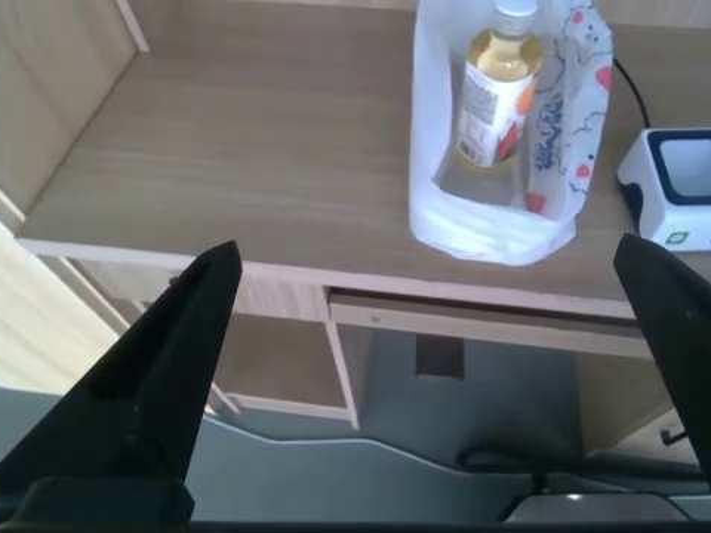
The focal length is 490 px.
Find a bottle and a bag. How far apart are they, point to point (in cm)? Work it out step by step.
Bottle: pixel (504, 64), depth ≈ 43.1 cm
Bag: pixel (514, 234), depth ≈ 40.2 cm
Difference in the image plane ≈ 15.3 cm
Depth difference = 43.1 − 40.2 = 2.9 cm
Distance = √(difference in the image plane² + depth difference²) = √(15.3² + 2.9²) = 15.6 cm
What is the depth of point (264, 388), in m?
1.013
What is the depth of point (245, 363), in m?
1.039
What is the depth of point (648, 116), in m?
0.558
